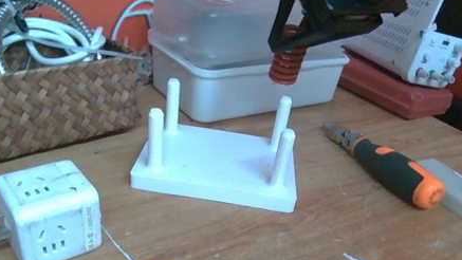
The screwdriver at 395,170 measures 4 centimeters across.
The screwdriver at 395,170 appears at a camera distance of 44 centimeters.
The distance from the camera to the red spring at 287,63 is 40 centimeters.
